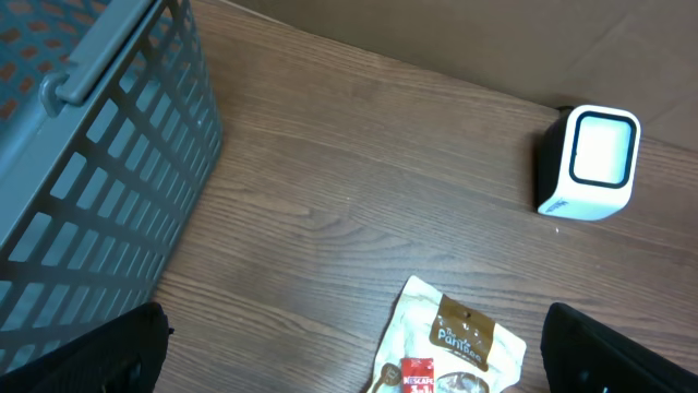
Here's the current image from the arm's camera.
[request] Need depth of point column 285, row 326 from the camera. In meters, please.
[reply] 0.396
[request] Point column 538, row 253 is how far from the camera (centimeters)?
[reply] 44.5
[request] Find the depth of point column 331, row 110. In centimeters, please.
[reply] 48.4
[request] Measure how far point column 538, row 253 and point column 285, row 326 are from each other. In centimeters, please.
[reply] 32.2
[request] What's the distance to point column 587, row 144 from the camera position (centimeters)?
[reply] 40.7
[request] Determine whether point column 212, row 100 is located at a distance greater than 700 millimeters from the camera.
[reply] Nope
